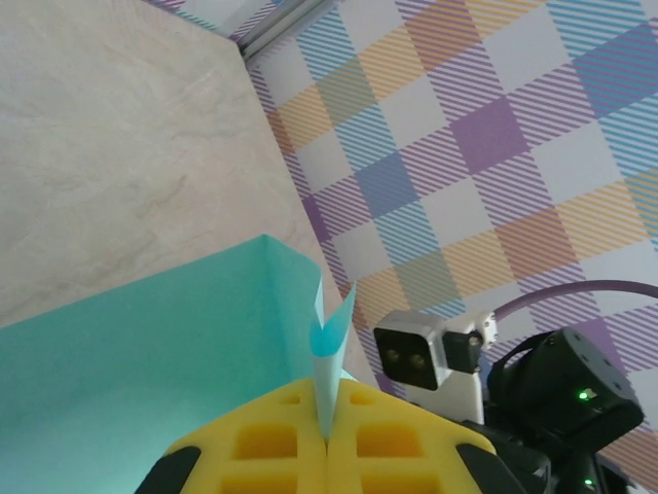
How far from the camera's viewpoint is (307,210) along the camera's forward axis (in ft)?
2.499

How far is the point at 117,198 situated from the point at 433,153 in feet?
1.556

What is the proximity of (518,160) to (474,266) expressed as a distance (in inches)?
6.89

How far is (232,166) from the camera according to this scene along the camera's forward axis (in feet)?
1.794

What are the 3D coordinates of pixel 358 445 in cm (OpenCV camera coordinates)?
(0.6, 3.2, 6.6)

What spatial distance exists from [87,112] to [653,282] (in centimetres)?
72.5

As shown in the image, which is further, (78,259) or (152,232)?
(152,232)

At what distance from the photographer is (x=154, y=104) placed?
0.461 metres

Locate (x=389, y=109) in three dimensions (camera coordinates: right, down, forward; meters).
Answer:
(0.110, -0.231, 0.671)

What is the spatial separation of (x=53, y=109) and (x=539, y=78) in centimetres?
60.2

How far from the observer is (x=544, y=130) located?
1.905ft

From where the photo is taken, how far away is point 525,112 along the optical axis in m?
0.587

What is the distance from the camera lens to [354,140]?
0.704 metres

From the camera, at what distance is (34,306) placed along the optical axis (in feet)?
0.930

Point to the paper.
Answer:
[328, 350]

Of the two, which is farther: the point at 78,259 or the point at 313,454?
the point at 78,259

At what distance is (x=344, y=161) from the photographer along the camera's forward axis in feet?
2.349

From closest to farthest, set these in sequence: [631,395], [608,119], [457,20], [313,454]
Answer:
[313,454] < [631,395] < [608,119] < [457,20]
